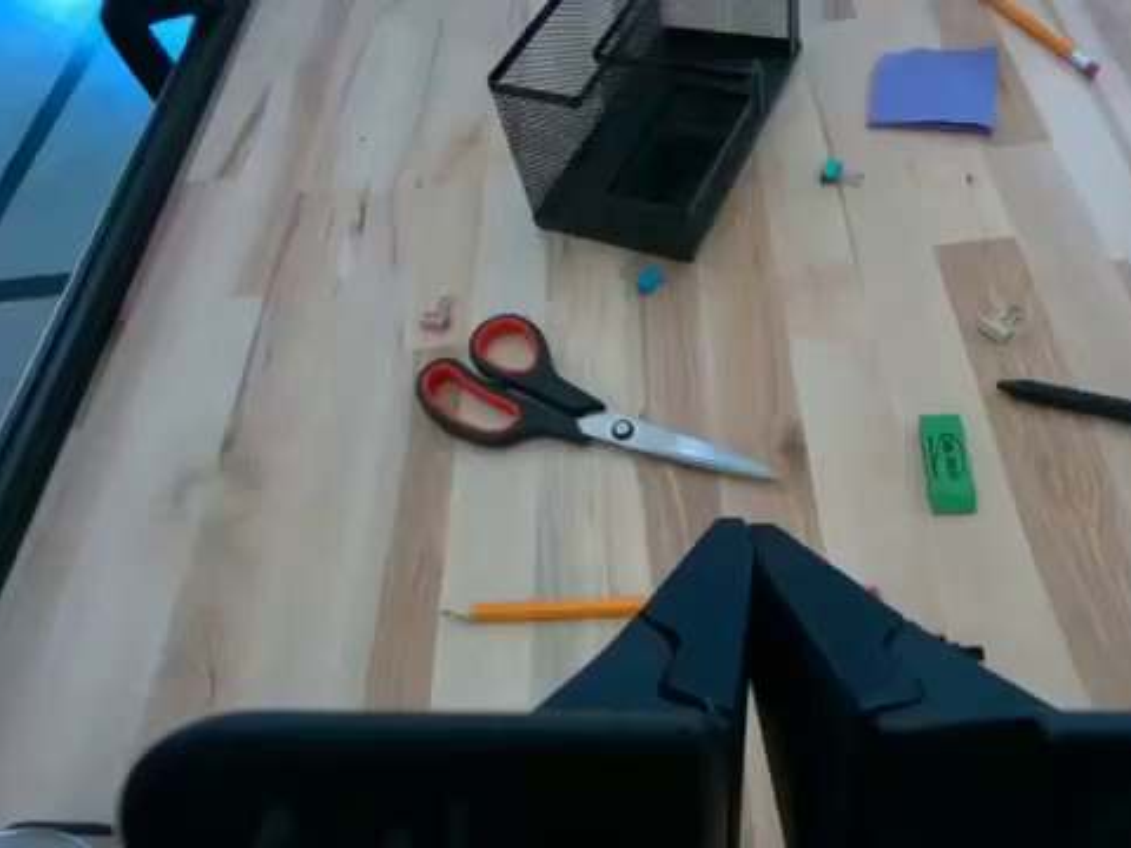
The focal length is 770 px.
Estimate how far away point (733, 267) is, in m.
0.432
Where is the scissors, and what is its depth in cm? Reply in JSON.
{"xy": [552, 411], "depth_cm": 38.8}
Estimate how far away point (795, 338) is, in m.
0.403
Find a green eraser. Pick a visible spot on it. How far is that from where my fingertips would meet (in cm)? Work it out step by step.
Where the fingertips would meet: pixel (751, 563), depth: about 11.0 cm
Green eraser: pixel (941, 427), depth: about 36.0 cm
Ahead = object depth - fingertip depth = 36.0 - 11.0 = 25.0 cm
Right of the fingertips: about 11.3 cm
Down from the fingertips: about -2.0 cm
Total distance = sqrt(ahead^2 + right^2 + down^2) = sqrt(25.0^2 + 11.3^2 + (-2.0)^2) = 27.5 cm
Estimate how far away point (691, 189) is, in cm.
46.5
